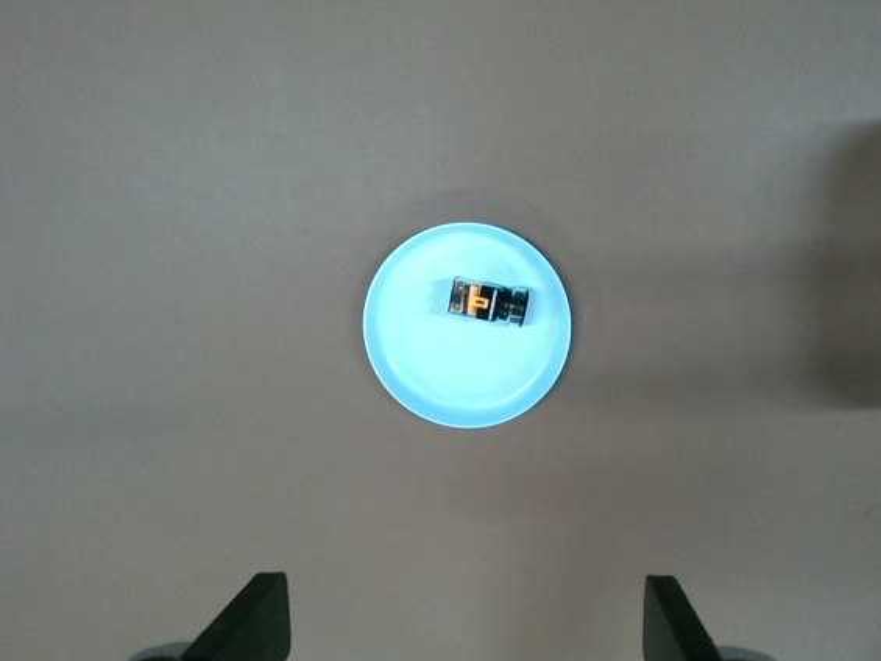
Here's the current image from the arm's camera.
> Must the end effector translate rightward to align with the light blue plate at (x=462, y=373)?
no
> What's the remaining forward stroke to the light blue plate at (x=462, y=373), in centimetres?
40.3 centimetres
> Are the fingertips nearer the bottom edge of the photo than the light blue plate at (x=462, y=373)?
yes
